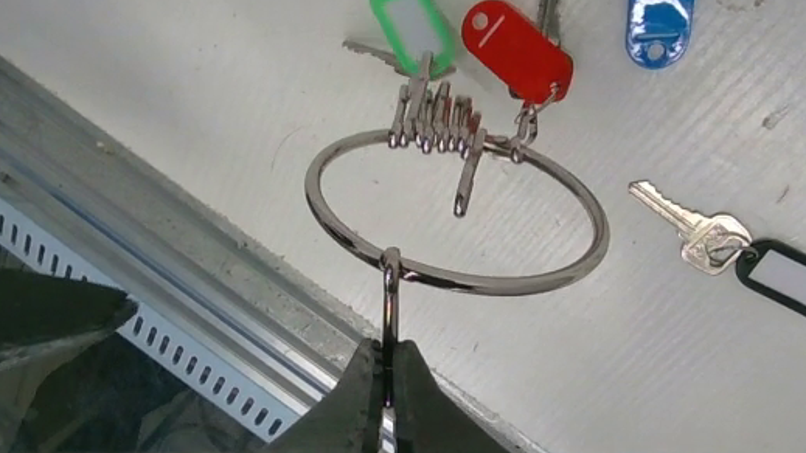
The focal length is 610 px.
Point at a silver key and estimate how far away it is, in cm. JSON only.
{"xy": [715, 241], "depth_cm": 24.8}
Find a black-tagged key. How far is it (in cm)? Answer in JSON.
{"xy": [774, 270], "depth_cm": 24.4}
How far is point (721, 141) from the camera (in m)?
0.233
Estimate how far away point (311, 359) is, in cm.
35.2
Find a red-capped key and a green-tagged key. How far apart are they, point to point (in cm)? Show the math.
Red-capped key: pixel (502, 38), depth: about 22.2 cm
Green-tagged key: pixel (412, 22), depth: about 23.7 cm
Difference across the image: about 3.5 cm
Depth difference = 23.7 - 22.2 = 1.5 cm
Total distance = sqrt(difference across the image^2 + depth difference^2) = sqrt(3.5^2 + 1.5^2) = 3.8 cm
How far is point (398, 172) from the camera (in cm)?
28.2
